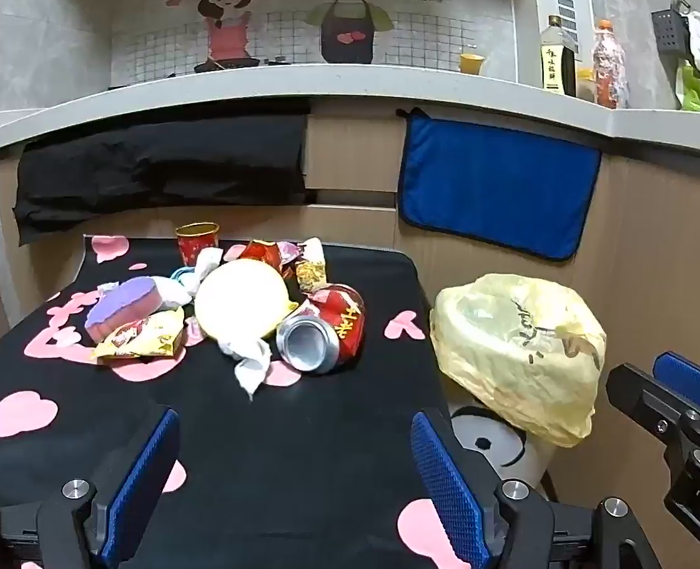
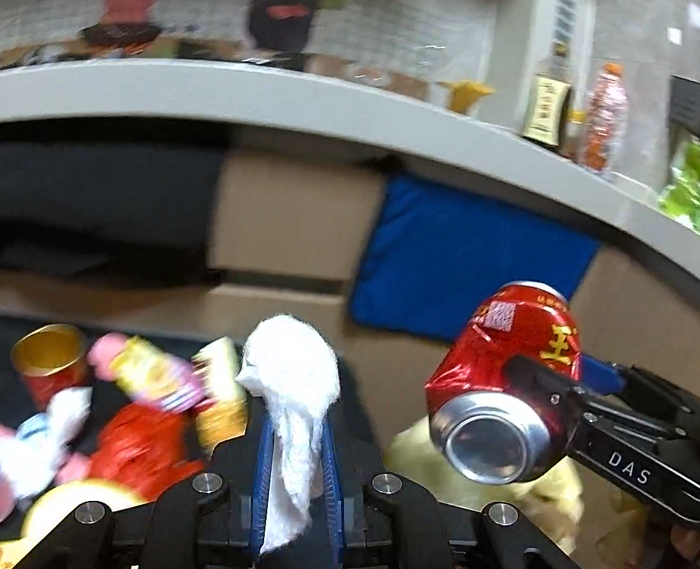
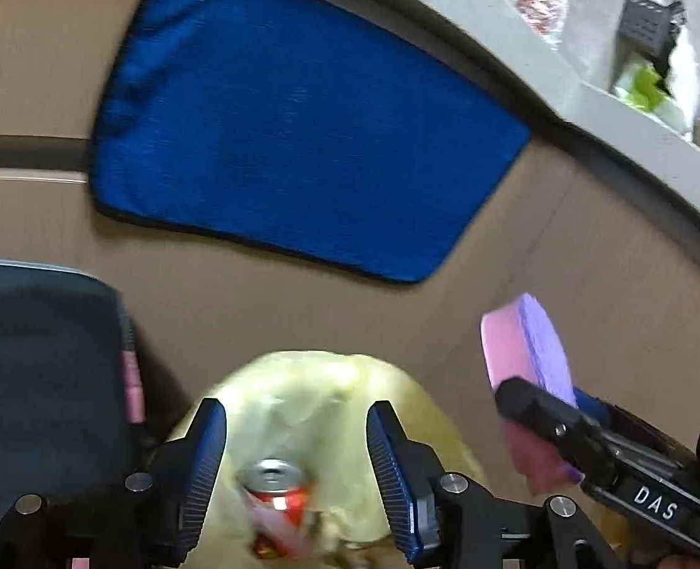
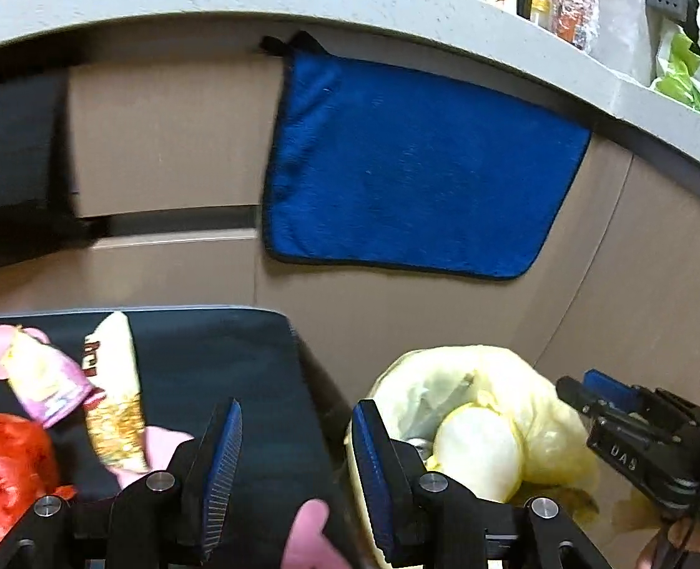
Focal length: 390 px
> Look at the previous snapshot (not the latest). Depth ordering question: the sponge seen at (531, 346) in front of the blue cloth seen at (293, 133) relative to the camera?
Yes
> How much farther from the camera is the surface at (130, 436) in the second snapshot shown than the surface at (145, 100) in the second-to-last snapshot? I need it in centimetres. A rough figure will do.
6 cm
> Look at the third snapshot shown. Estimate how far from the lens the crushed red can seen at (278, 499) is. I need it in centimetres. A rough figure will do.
27 cm
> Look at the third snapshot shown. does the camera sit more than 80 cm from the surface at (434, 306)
No
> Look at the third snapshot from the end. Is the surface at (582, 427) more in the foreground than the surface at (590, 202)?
Yes
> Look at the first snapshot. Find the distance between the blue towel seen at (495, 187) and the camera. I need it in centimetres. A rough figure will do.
62 cm
